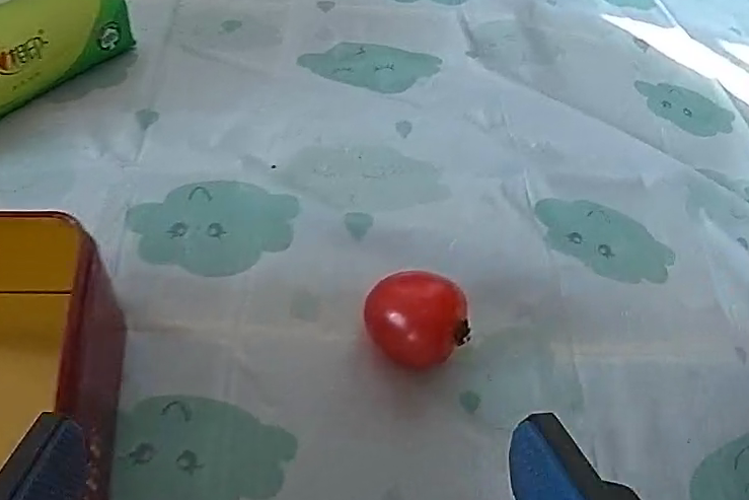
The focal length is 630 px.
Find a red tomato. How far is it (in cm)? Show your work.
Location: (416, 315)
Edge pixels: (364, 319), (466, 319)
Span in the image = 466 − 364 = 102 px
Real span ≈ 3.3 cm
Distance from the camera = focal length × real span ÷ span in the image = 630 × 3.3 ÷ 102 = 20.4 cm
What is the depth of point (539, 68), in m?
0.31
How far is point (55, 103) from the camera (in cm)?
29.1
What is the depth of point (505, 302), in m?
0.22
